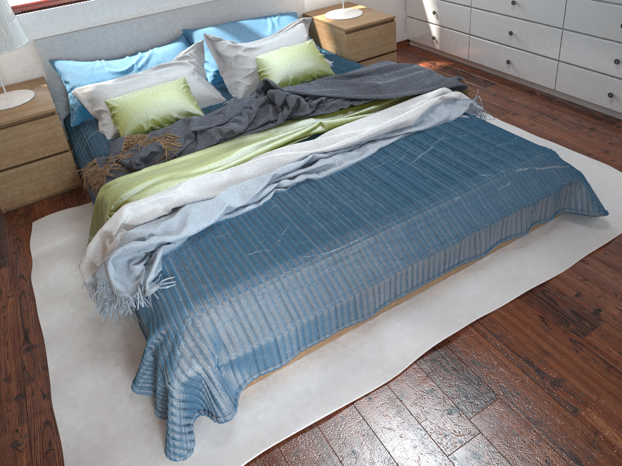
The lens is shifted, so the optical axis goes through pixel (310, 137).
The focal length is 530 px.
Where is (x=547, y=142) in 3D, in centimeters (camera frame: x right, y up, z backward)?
(134, -3, -300)

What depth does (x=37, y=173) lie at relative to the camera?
2915 mm

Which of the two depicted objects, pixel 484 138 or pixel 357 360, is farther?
pixel 484 138

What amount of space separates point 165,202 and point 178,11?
5.93ft

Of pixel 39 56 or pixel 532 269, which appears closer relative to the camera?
pixel 532 269

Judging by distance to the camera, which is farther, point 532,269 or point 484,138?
point 484,138

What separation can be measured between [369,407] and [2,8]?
256 cm

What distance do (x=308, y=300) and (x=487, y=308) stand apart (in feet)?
2.30

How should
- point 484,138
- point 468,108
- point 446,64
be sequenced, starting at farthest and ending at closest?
point 446,64
point 468,108
point 484,138

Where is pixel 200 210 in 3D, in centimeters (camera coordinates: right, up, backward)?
(-44, -29, -209)

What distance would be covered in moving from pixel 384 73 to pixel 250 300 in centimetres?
173

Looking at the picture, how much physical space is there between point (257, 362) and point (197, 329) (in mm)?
231

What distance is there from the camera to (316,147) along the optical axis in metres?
2.55

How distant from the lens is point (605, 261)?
2176mm

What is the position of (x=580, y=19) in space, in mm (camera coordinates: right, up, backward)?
(1620, 709, -3187)

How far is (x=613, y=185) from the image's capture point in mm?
2600

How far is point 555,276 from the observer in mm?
2128

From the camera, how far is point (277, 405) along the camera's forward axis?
1728 millimetres

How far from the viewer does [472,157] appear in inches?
94.9

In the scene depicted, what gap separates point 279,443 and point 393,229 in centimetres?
83

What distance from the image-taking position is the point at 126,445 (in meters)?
1.65

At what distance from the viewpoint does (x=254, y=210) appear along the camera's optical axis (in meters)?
2.20

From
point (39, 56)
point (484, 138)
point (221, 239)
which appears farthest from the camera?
point (39, 56)
